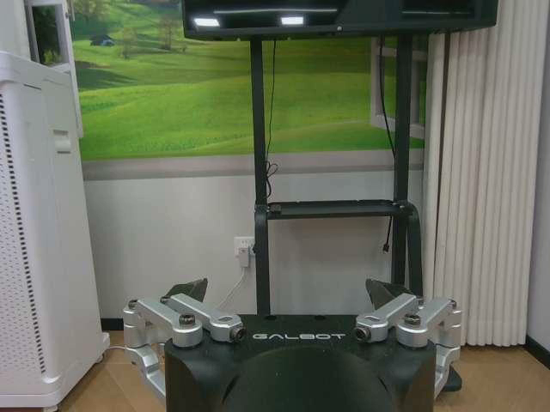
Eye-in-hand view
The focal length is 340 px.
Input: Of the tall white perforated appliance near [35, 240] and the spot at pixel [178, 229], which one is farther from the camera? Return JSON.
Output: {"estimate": "spot at pixel [178, 229]"}
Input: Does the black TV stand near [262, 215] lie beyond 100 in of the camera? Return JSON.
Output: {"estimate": false}
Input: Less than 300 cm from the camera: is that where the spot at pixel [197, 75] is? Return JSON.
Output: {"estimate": true}
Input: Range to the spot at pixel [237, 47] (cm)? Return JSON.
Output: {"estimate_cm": 129.2}
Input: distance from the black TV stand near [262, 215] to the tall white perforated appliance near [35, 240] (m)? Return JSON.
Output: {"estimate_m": 0.671}
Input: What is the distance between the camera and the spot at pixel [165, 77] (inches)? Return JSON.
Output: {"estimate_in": 52.2}
